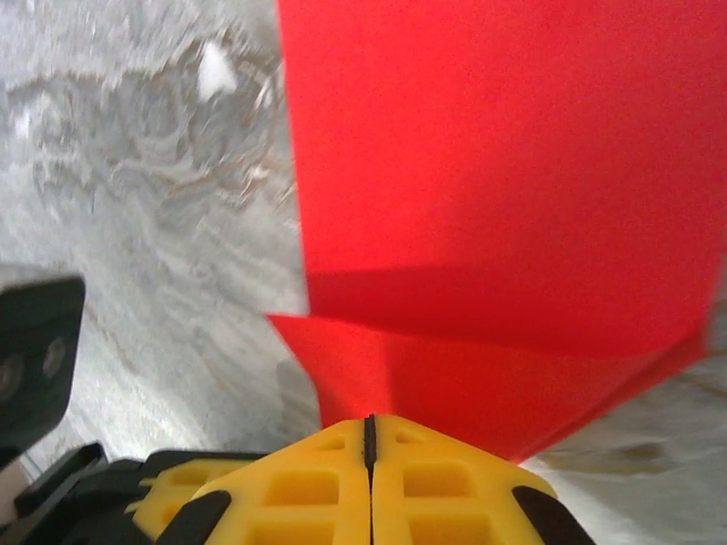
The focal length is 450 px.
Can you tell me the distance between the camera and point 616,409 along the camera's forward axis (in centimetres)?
8.1

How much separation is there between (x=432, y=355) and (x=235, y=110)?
0.096 meters

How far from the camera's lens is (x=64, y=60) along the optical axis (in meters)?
0.221

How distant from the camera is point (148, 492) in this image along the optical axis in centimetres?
11.6

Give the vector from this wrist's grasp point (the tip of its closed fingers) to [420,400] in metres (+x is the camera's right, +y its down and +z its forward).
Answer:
(0.013, -0.004, 0.014)

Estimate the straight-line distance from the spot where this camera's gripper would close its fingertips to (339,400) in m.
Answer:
0.037

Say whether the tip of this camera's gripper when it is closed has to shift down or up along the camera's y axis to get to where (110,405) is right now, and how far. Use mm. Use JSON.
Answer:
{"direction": "down", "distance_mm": 47}

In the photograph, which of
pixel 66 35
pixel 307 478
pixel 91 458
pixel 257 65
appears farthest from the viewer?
pixel 66 35

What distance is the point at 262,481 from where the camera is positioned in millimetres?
67

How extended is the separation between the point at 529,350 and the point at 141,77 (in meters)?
0.174

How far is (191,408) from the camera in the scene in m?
0.198

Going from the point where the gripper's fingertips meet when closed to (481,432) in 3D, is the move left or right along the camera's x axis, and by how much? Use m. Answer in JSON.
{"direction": "right", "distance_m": 0.025}

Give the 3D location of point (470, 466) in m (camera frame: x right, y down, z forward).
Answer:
(0.017, 0.030, 0.070)

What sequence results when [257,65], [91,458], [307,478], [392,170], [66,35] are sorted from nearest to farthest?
[307,478]
[392,170]
[257,65]
[91,458]
[66,35]

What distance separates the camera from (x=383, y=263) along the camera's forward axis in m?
0.111

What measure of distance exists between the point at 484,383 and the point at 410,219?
0.040 m

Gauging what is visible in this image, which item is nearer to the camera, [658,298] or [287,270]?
[658,298]

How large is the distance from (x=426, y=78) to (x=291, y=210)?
55mm

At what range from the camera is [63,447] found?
1.243ft

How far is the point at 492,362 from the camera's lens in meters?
0.094

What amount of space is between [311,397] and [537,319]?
0.260 ft

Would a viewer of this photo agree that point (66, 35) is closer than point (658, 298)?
No

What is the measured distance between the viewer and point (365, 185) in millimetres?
109

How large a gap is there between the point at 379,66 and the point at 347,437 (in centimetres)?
8.0

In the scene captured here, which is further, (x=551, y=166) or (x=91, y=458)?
(x=91, y=458)

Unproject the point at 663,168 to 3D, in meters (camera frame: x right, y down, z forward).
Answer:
(0.047, -0.017, 0.070)

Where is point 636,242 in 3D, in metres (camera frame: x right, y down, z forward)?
(0.045, -0.005, 0.074)
